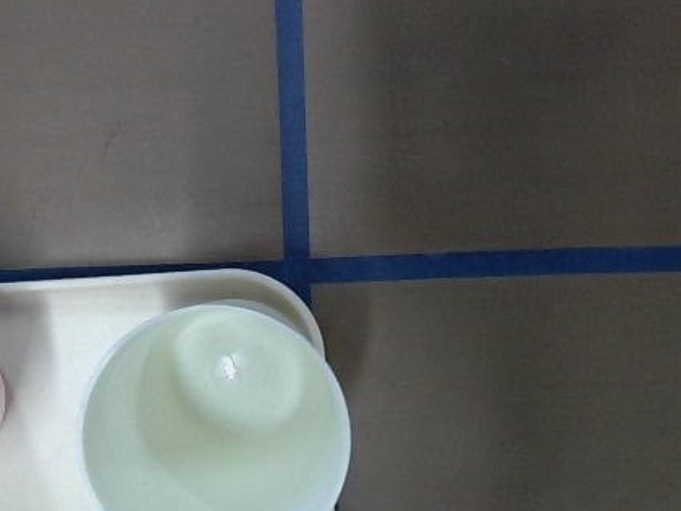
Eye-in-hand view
**Question:** dist the point at 165,167 to the point at 411,424, in centimeters? Number only.
**Answer:** 13.9

**Question:** What's the 3D distance the point at 434,118 to the point at 42,73, in centimeters? Number only.
**Answer:** 14.7

**Question:** How far back from the lens is the point at 411,424, in centimeters? Number only.
**Answer:** 29.7

**Question:** Could you estimate how far the point at 503,259 is from the camera, in centimeters? Number only.
**Answer:** 29.3

**Question:** Given 46 cm, is the point at 165,167 nearer the camera than that? Yes or no?
**Answer:** yes

